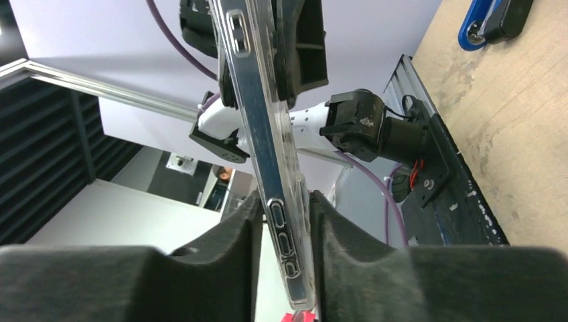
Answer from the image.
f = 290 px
### How much approach distance remains between the fingertips and the phone?
Something like 1.2 cm.

### Before grasping the phone, should you move the gripper right? Write 1 for yes and 0 for no.
0

